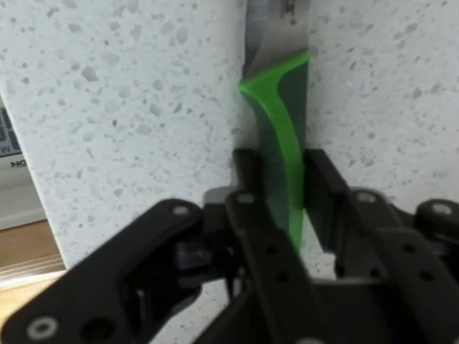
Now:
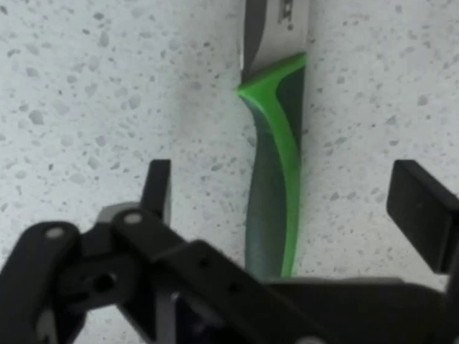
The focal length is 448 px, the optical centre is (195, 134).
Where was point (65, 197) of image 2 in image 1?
[137, 153]
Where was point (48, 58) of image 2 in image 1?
[89, 11]
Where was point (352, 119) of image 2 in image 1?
[419, 3]
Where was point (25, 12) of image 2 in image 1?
out of view
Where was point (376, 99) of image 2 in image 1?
out of view
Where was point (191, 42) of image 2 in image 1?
out of view
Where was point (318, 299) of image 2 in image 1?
on the gripper
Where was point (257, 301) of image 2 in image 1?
on the gripper
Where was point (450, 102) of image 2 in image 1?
out of view
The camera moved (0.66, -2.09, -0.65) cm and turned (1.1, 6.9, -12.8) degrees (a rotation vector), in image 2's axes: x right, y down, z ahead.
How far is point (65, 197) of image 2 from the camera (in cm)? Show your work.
Same point in image 1: (137, 153)
Lens distortion: small
Corrected for the turn = (137, 153) rotated by (-1.1, -6.9, 12.8) degrees = (78, 142)
Parallax in y = 142 − 197 = -55 px
Pixels from centre = 142 − 134 = 8 px
Depth = (focal length × move down − pixels from centre × move ahead) / parallax = (448 × (-2.09) − 8 × (-0.65)) / (-55) = (-936.32 − (-5.2)) / (-55) = -931.12 / (-55) = 16.9 cm
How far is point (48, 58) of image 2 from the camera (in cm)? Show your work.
Same point in image 1: (89, 11)
Lens distortion: small
Corrected for the turn = (89, 11) rotated by (-1.1, -6.9, 12.8) degrees = (62, -11)
Parallax in y = -11 − 58 = -69 px
Pixels from centre = -11 − 134 = -145 px
Depth = (focal length × move down − pixels from centre × move ahead) / parallax = (448 × (-2.09) − (-145) × (-0.65)) / (-69) = (-936.32 − 94.25) / (-69) = -1030.57 / (-69) = 14.9 cm
